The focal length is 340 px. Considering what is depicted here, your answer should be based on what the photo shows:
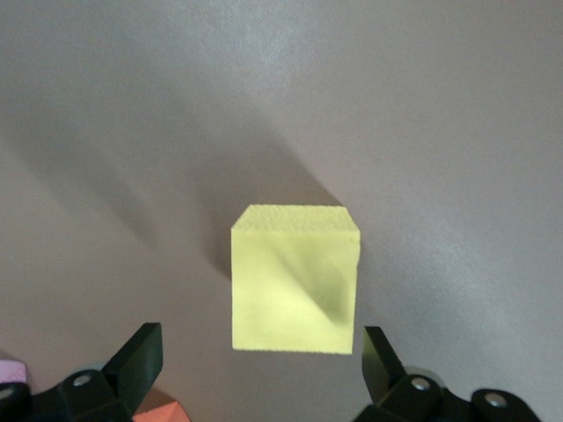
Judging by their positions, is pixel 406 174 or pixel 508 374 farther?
pixel 508 374

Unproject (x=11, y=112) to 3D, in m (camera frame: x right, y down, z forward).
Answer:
(-0.170, -0.063, 0.211)

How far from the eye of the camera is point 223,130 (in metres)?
0.206

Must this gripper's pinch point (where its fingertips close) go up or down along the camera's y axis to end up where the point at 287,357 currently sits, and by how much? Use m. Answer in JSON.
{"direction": "down", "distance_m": 0.039}

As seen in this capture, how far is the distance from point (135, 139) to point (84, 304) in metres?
0.124

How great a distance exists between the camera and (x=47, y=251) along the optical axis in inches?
9.10

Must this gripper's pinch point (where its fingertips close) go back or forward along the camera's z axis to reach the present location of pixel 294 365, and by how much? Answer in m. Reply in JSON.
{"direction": "forward", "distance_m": 0.077}

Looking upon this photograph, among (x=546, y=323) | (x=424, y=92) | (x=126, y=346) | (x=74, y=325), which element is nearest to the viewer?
(x=126, y=346)

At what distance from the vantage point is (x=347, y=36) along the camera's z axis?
0.190m

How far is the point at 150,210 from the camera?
0.723 feet

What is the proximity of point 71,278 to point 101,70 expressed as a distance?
0.140 metres

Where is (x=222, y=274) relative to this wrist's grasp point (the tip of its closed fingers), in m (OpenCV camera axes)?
(-0.031, -0.022, 0.064)

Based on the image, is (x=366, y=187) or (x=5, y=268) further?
(x=5, y=268)

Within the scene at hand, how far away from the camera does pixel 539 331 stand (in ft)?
0.737

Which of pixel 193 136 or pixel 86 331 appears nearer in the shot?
pixel 193 136

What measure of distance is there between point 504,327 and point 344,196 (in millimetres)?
140

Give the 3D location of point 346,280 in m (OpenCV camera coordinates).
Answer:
(0.029, 0.031, 0.162)

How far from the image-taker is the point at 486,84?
0.192 m

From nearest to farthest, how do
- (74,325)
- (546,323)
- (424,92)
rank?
(424,92) → (546,323) → (74,325)

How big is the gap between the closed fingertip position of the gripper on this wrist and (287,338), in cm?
1.3

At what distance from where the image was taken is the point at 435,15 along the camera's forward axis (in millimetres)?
186

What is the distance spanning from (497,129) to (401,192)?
0.212 ft

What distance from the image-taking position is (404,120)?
199 mm

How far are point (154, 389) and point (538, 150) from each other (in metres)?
0.304

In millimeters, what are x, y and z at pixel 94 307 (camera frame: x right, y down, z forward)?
(-134, 66, 239)

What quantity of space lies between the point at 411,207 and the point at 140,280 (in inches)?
7.29

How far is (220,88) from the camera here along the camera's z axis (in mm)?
201
